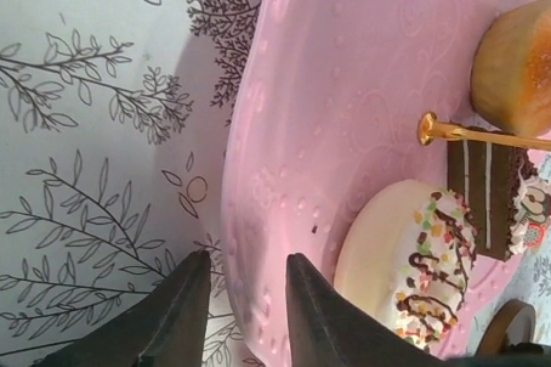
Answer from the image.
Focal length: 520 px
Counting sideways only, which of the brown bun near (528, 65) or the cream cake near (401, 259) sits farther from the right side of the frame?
the cream cake

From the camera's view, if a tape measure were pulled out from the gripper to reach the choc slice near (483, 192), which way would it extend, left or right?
right

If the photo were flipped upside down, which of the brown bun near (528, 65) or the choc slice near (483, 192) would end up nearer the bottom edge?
the brown bun

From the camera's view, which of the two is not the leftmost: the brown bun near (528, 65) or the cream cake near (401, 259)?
the brown bun

